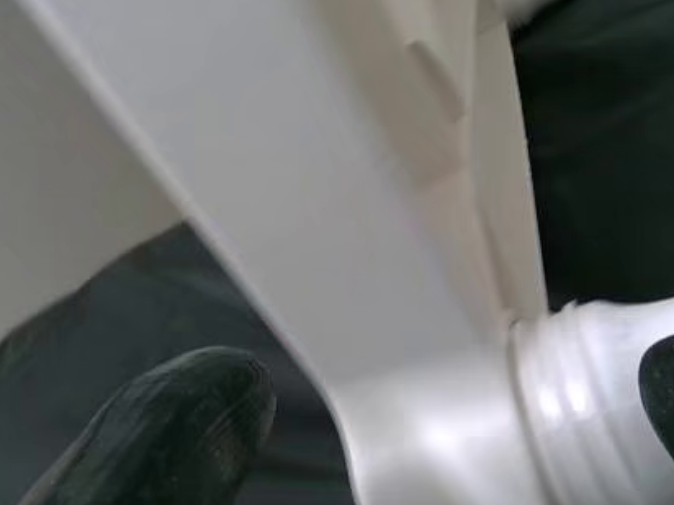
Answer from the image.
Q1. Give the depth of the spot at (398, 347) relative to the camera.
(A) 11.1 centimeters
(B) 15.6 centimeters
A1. (A)

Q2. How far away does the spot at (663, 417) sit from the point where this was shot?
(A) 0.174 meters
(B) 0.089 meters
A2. (B)

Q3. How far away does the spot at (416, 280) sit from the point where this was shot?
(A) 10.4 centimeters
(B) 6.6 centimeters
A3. (A)

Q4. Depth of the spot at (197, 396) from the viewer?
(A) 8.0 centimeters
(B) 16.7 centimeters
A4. (A)

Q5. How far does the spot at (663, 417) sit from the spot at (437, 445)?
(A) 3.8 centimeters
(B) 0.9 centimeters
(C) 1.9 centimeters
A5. (A)

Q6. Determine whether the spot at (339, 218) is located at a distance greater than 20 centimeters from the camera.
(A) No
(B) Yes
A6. (A)

